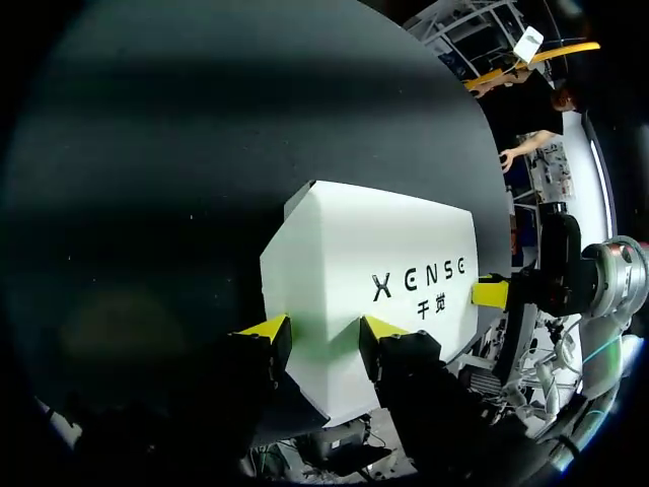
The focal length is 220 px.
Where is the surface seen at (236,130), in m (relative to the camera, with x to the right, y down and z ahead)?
(-0.061, -0.074, 0.123)

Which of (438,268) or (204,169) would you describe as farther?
(438,268)

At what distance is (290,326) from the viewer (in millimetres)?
110

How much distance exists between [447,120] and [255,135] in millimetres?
335

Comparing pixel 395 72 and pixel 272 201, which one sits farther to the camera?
pixel 395 72

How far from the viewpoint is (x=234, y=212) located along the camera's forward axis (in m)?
0.121

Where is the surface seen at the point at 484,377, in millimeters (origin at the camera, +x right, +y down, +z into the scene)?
(1279, 1129, 1096)

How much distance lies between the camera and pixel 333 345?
0.327 feet

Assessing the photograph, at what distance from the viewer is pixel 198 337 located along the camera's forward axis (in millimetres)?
102

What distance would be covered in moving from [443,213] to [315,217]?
0.384ft

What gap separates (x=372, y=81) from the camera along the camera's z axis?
19.7 centimetres

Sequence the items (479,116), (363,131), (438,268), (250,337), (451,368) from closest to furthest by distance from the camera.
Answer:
1. (250,337)
2. (438,268)
3. (363,131)
4. (479,116)
5. (451,368)

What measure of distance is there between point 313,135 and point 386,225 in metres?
0.091

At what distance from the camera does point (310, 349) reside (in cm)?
10.5

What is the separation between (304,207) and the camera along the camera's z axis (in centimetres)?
10.6

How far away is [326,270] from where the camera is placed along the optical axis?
100 mm

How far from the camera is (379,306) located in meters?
0.116

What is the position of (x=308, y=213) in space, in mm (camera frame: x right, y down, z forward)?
(-9, -12, 105)

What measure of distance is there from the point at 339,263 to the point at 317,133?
108mm

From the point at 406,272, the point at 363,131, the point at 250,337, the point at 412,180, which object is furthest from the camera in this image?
the point at 412,180

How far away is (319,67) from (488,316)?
0.509m

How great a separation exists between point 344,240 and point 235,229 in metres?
0.065

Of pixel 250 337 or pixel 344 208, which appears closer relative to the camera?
pixel 250 337
